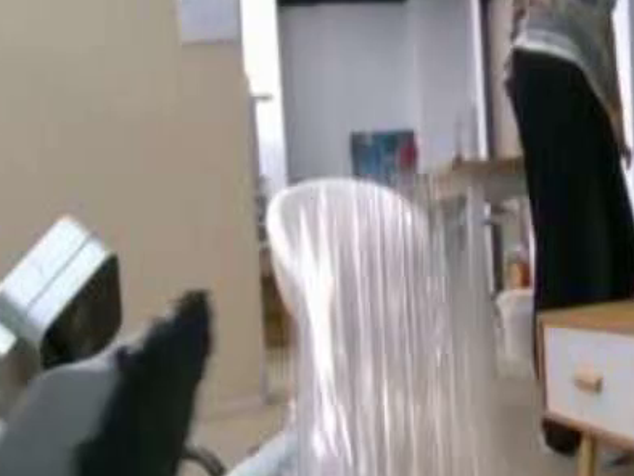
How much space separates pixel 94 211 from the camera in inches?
143.54

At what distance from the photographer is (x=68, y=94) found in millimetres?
3739

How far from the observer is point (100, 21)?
3814 mm

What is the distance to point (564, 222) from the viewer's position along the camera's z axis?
229.0 cm

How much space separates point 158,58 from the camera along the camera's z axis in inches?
152.06

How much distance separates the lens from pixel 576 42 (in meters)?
2.301

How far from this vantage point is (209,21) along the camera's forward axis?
12.961 ft

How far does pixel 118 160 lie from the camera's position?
376.0 centimetres
